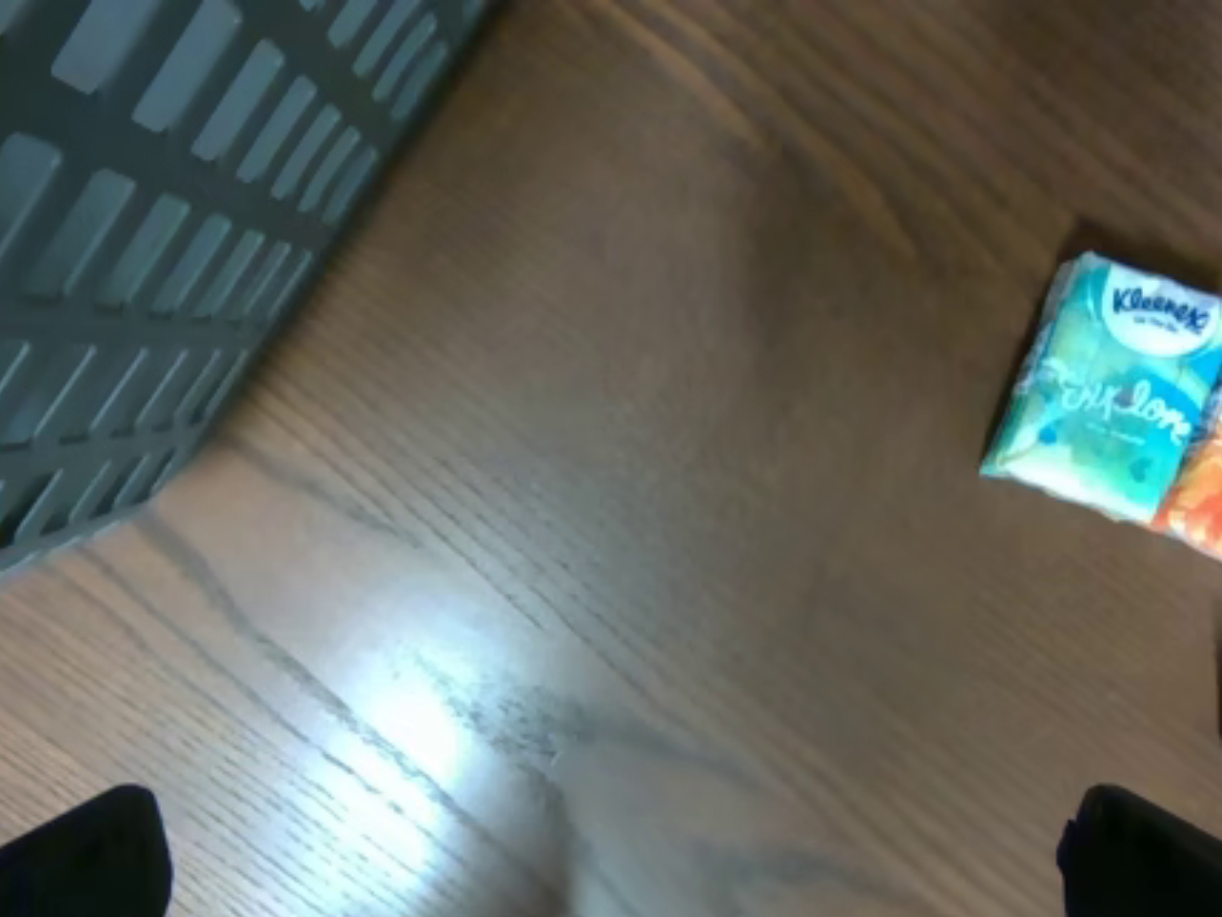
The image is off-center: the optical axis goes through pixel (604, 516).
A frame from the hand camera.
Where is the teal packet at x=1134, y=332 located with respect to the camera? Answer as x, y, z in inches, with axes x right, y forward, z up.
(6.4, 11.2, 2.2)

